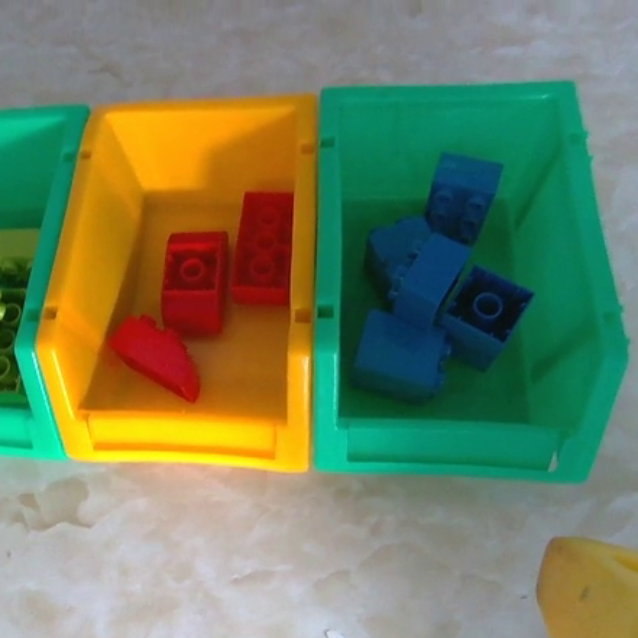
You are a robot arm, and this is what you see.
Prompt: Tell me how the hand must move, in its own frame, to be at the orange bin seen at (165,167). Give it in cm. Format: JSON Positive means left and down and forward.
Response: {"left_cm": 5.3, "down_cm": -2.6, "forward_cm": 27.6}

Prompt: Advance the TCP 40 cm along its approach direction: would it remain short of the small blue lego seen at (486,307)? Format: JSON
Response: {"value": false}

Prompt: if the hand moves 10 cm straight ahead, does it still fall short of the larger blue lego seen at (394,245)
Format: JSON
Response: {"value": true}

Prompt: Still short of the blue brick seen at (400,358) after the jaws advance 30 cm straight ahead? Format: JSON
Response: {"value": false}

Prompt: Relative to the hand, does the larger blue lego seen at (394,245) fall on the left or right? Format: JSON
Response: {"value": "right"}

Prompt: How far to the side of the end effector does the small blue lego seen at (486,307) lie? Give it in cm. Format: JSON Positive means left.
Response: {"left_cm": -11.1}

